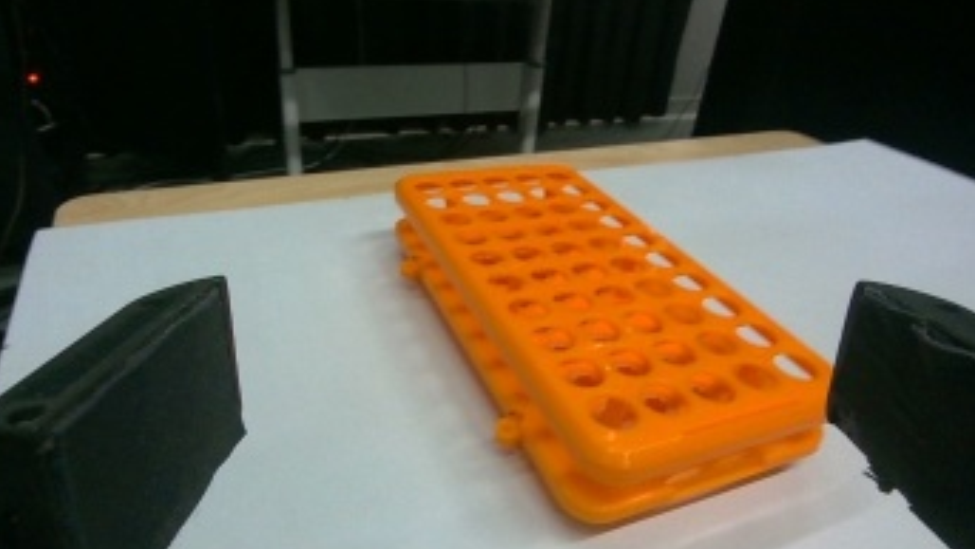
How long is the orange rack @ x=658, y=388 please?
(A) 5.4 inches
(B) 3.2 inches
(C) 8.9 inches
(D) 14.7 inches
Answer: C
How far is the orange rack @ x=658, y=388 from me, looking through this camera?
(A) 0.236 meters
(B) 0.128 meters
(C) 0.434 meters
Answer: A
